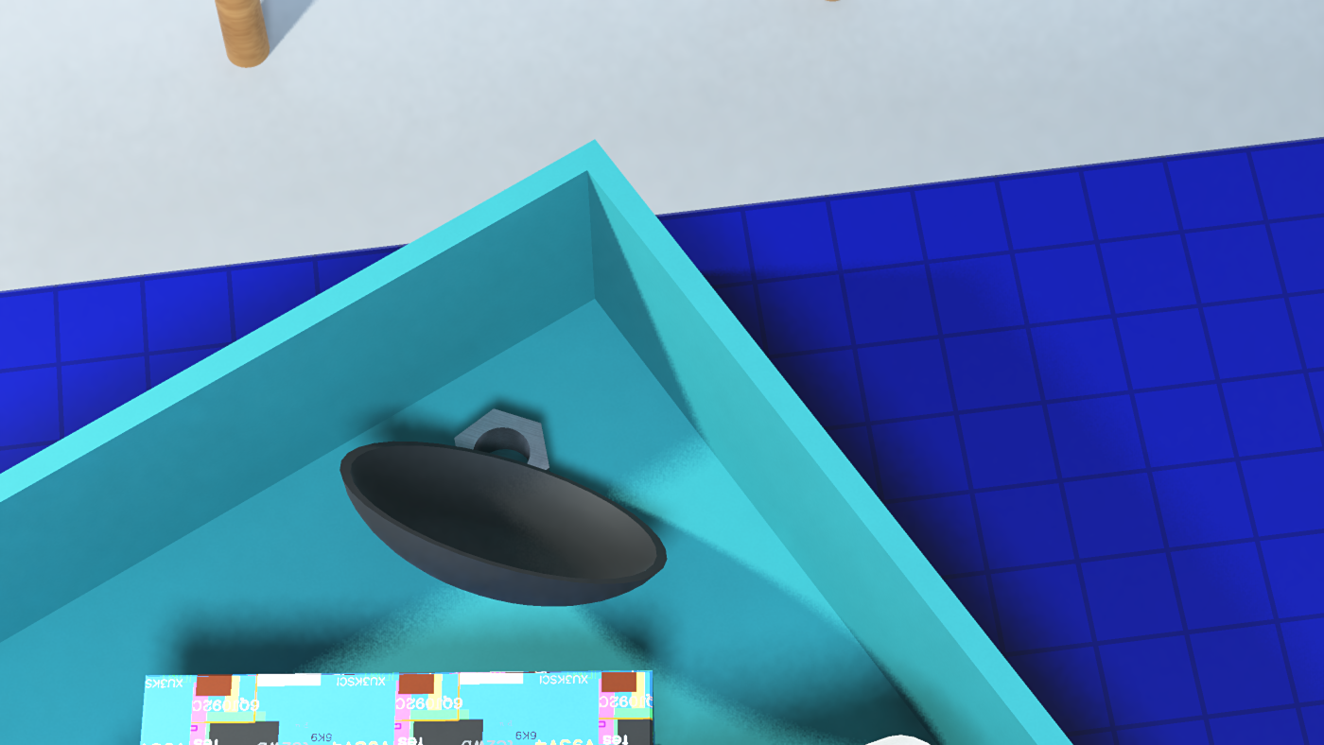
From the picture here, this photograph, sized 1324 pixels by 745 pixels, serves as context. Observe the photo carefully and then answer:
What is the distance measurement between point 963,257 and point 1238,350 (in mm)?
88

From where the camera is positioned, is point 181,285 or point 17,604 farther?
point 181,285

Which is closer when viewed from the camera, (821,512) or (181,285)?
(821,512)

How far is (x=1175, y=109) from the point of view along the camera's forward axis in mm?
2061

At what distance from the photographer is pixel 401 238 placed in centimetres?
202.1

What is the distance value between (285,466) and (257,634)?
0.170ft

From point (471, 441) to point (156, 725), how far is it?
0.447ft

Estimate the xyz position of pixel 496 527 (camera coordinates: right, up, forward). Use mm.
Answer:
(-47, -44, 925)

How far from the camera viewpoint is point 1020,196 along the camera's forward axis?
1.005 m

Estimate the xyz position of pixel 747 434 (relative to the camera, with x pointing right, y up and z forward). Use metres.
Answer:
(0.024, -0.018, 0.918)

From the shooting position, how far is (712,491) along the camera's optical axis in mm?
953

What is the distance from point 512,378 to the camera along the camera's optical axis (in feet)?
3.189

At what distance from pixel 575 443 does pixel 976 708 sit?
161 millimetres

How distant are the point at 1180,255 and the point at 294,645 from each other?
0.294 m

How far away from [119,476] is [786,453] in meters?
0.185

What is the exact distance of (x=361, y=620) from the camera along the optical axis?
0.934m

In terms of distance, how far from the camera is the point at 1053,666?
3.043 ft

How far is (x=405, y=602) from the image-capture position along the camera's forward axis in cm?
93.6

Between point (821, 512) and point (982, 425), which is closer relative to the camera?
point (821, 512)

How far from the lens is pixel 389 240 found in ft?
6.627

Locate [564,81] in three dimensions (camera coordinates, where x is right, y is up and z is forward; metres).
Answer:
(-0.063, 0.186, 2.076)
